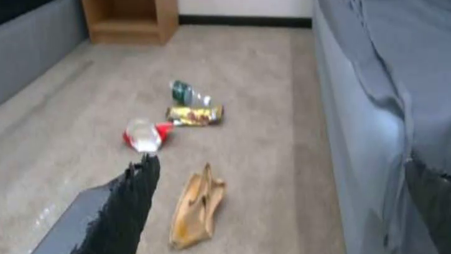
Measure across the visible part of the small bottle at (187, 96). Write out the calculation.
Real size ≈ 14.8 cm
Edge pixels: (170, 87), (206, 106)
Apparent size = √((206 - 170)² + (106 - 87)²) = 41 px
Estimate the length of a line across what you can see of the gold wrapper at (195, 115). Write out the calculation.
Real size ≈ 20.1 cm
Edge pixels: (166, 116), (222, 115)
Apparent size = √((222 - 166)² + (116 - 115)²) = 56 px
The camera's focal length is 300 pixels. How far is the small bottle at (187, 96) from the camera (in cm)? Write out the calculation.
Distance = focal length × real size / apparent size = 300 × 14.8 / 41 = 108.3 cm
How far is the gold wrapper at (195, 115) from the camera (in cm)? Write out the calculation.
Distance = focal length × real size / apparent size = 300 × 20.1 / 56 = 107.7 cm
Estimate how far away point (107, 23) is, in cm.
163.1
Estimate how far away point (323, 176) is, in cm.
89.8
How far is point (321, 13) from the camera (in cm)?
106.0
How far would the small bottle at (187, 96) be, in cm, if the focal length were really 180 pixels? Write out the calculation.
Distance = focal length × real size / apparent size = 180 × 14.8 / 41 = 65.0 cm
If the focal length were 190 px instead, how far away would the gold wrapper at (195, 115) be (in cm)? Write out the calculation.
Distance = focal length × real size / apparent size = 190 × 20.1 / 56 = 68.2 cm
